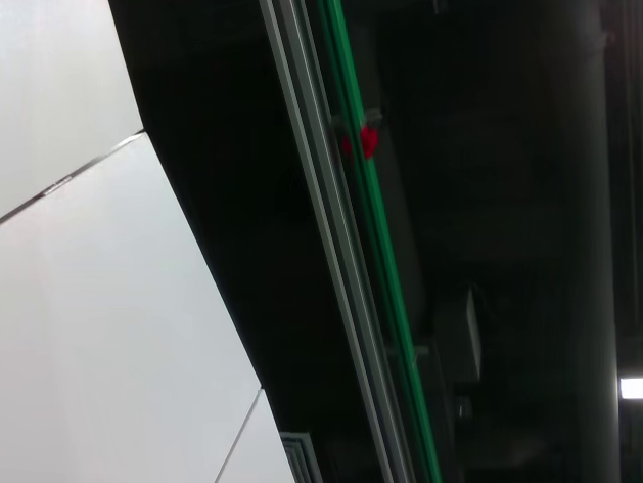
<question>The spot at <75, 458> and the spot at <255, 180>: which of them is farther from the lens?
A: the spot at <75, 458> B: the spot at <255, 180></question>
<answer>B</answer>
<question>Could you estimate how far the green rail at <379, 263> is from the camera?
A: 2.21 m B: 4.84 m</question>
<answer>A</answer>
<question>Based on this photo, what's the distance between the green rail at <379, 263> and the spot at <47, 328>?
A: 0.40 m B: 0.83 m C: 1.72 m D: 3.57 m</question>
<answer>C</answer>
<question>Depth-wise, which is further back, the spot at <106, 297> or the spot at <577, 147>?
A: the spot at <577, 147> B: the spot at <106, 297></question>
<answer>A</answer>
